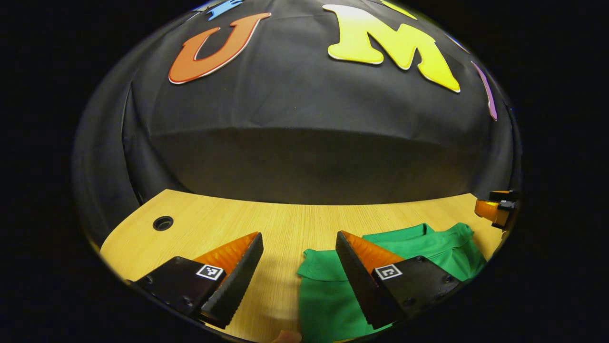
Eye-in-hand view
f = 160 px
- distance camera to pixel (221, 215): 0.237 m
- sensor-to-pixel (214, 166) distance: 0.267 m
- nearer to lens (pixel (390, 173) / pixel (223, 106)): pixel (223, 106)
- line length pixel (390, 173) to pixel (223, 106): 0.341 m
